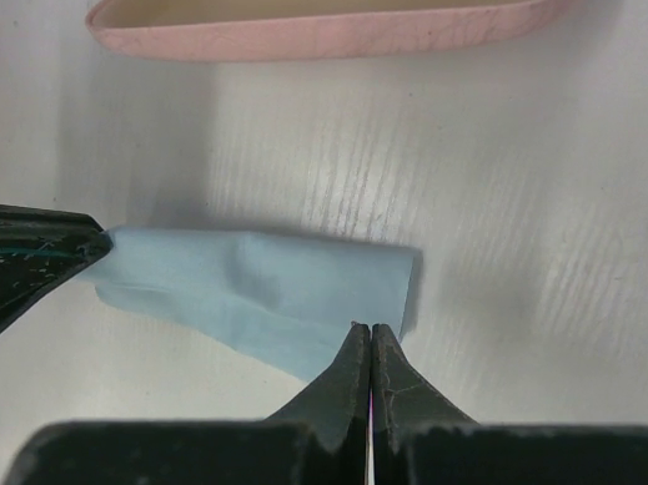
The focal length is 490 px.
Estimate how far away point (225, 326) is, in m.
0.214
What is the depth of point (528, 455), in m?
0.033
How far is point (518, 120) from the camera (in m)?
0.170
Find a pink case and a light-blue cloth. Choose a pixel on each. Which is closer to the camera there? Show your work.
Pink case: pixel (455, 20), depth ≈ 12.3 cm
Light-blue cloth: pixel (280, 298), depth ≈ 20.0 cm
Compare the depths: 12.3 < 20.0
Closer to the camera: pink case
